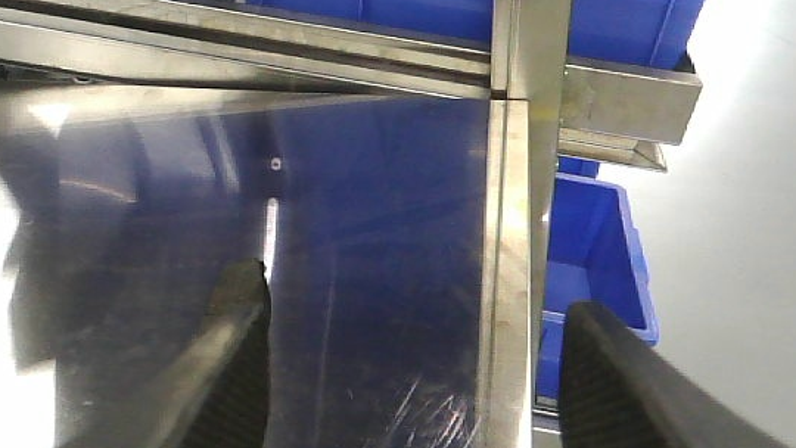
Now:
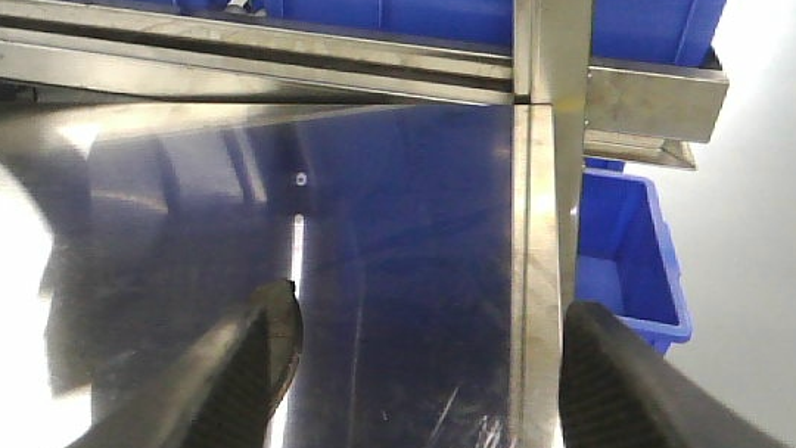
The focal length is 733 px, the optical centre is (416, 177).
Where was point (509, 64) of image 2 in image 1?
[486, 59]
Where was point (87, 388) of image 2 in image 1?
[52, 363]
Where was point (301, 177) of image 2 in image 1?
[276, 162]
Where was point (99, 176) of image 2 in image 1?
[68, 154]
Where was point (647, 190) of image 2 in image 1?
[619, 197]
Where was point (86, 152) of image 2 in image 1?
[56, 131]
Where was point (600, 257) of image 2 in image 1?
[570, 263]
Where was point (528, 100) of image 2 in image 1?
[504, 95]
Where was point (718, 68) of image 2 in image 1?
[692, 71]
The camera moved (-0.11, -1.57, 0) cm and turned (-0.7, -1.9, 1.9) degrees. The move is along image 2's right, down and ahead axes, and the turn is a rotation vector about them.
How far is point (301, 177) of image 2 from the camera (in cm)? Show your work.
Match in image 1: (276, 162)
Lens distortion: small
With the camera's turn undone = (276, 162) rotated by (0.7, 1.9, -1.9) degrees = (300, 157)
Shift in y = 157 - 177 = -20 px
Pixels from centre = 157 - 177 = -20 px
Depth = (focal length · move down - pixels from centre · move ahead) / shift = (733 · (-1.57) - (-20) · 0) / (-20) = (-1150.81 - 0) / (-20) = -1150.81 / (-20) = 57.5 cm
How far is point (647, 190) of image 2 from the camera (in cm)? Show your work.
Match in image 1: (619, 197)
Lens distortion: small
With the camera's turn undone = (619, 197) rotated by (0.7, 1.9, -1.9) degrees = (646, 181)
Shift in y = 181 - 190 = -9 px, too small to triangulate
Depth ≈ 126.3 cm
